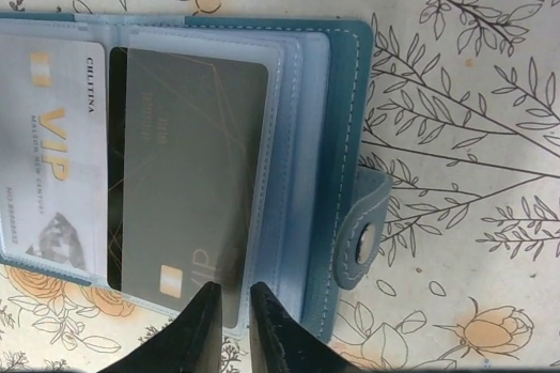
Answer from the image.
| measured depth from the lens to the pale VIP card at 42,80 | 16 centimetres |
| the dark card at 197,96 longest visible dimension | 9 centimetres |
